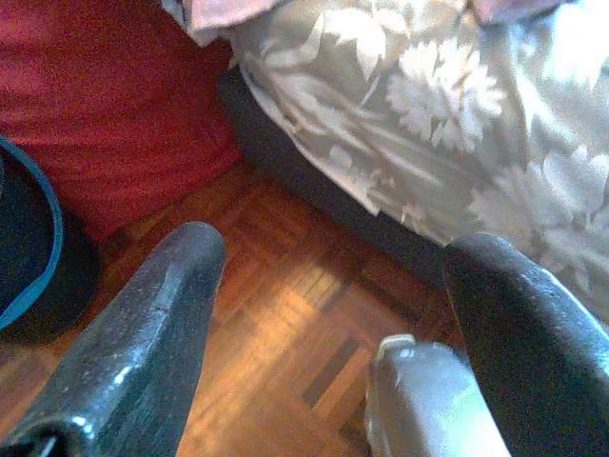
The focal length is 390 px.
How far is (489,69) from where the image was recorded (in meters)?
0.320

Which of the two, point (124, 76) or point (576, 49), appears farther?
point (124, 76)

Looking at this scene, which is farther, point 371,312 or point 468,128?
point 371,312

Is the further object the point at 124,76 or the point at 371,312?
the point at 371,312

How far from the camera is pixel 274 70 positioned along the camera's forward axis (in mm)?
462

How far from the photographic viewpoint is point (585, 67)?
0.965 ft

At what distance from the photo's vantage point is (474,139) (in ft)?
1.129

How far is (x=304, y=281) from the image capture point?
0.699m

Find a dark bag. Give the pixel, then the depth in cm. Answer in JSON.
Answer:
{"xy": [23, 248], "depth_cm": 52.5}

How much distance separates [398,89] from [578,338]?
341mm

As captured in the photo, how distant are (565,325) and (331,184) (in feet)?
1.701

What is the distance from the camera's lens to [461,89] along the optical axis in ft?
1.081

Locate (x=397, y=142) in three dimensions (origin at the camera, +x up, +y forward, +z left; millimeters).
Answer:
(91, 410, -97)

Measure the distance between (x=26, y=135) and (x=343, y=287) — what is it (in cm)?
54.1

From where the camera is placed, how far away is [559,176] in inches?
12.32

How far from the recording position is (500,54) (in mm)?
318

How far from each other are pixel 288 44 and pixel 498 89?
0.222m

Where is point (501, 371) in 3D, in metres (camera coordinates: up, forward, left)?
(-0.029, 0.076, -0.039)
